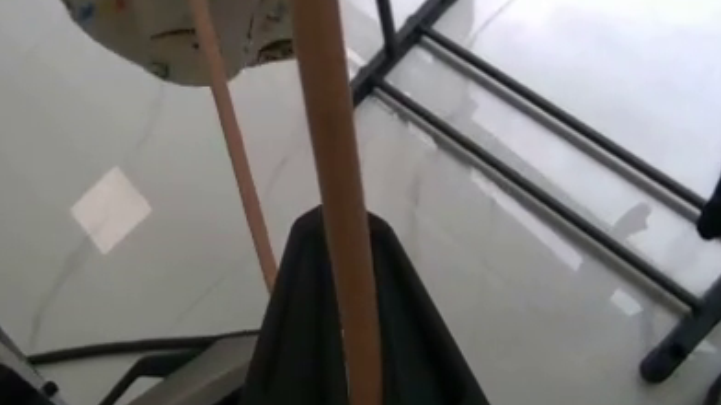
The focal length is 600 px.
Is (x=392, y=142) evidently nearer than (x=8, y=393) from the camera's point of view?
No

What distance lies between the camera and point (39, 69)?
1277 millimetres

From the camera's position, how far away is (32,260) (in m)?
1.125

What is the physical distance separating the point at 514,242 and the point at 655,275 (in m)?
0.232

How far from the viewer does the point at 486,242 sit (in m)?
1.113

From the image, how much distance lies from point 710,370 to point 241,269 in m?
0.796

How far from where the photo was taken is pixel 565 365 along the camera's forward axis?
3.331 feet

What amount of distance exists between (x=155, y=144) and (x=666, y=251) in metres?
0.975

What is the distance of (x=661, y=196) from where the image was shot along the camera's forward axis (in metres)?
1.125

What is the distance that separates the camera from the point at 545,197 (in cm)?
113.2

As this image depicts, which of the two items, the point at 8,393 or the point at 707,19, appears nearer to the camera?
the point at 8,393

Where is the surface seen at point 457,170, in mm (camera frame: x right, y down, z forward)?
(182, -60, 1186)

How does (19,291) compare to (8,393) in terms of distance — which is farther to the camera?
(19,291)

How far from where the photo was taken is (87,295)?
109.4 cm

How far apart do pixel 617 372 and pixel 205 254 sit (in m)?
0.741

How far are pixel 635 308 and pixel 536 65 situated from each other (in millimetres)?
510

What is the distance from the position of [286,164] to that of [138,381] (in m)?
0.488

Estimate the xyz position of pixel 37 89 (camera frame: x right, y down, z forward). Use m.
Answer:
(-0.716, -0.253, 1.258)

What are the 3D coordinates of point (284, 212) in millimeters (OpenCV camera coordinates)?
(-146, 20, 1123)

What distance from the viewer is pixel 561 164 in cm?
116.5

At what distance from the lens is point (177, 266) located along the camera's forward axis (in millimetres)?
1100
